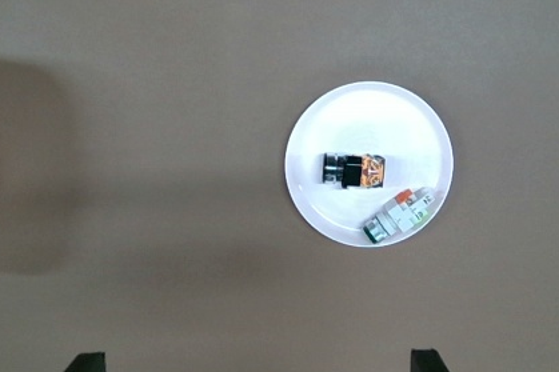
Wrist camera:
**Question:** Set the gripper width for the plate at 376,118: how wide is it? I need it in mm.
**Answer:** approximately 186 millimetres

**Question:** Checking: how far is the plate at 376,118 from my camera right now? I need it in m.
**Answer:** approximately 0.578 metres

